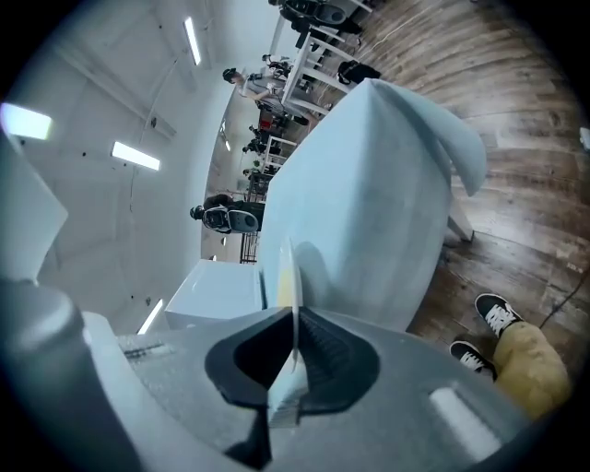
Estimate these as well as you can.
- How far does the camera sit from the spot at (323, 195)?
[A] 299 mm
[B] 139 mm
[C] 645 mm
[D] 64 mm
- B
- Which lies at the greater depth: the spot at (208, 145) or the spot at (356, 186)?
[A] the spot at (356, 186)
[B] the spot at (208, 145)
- B
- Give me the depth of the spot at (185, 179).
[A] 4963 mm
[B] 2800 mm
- B
